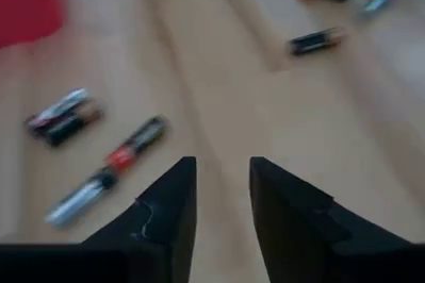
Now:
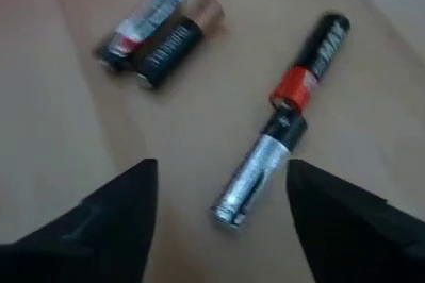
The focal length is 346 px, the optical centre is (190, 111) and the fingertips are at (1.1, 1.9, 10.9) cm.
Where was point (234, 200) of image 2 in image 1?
[59, 214]
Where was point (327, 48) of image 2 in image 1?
[142, 137]
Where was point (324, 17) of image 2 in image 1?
[149, 119]
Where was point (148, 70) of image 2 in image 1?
[48, 136]
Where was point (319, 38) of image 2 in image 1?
[140, 131]
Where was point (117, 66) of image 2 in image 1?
[38, 131]
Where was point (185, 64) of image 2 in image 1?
[76, 134]
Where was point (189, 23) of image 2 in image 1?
[78, 113]
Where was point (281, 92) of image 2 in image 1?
[108, 157]
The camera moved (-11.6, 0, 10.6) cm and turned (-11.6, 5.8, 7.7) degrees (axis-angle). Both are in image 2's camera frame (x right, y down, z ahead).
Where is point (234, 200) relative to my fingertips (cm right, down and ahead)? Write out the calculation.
Match in image 1: (59, 214)
Lens distortion: small
Corrected for the turn = (59, 214) rotated by (11.6, -5.8, -7.7) degrees = (35, 163)
Disparity in x = 35 - 234 = -199 px
Pixels from centre = 35 - 190 = -155 px
Depth = (focal length * move right - pixels from centre * move ahead) / disparity = (346 * (-11.6) - (-155) * 10.6) / (-199) = (-4013.6 - (-1643)) / (-199) = -2370.6 / (-199) = 11.9 cm
Right of the camera = (x - centre x) * depth / focal length = (234 - 190) * 11.9 / 346 = 1.5 cm
Down from the camera = (y - centre y) * depth / focal length = (200 - 111) * 11.9 / 346 = 3.1 cm
Offset = (right, down, depth) - fingertips = (1.5, 3.1, 11.9) - (1.1, 1.9, 10.9) = (0.4, 1.2, 1.0) cm
Is that point where the fingertips would close? maybe
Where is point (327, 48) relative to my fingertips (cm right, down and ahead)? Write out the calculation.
Match in image 1: (142, 137)
Lens distortion: small
Corrected for the turn = (142, 137) rotated by (11.6, -5.8, -7.7) degrees = (105, 75)
Disparity in x = 105 - 327 = -222 px
Pixels from centre = 105 - 190 = -85 px
Depth = (focal length * move right - pixels from centre * move ahead) / disparity = (346 * (-11.6) - (-85) * 10.6) / (-222) = (-4013.6 - (-901)) / (-222) = -3112.6 / (-222) = 14.0 cm
Right of the camera = (x - centre x) * depth / focal length = (327 - 190) * 14.0 / 346 = 5.5 cm
Down from the camera = (y - centre y) * depth / focal length = (48 - 111) * 14.0 / 346 = -2.5 cm
Offset = (right, down, depth) - fingertips = (5.5, -2.5, 14.0) - (1.1, 1.9, 10.9) = (4.4, -4.4, 3.1) cm
Is that point where the fingertips would close? no
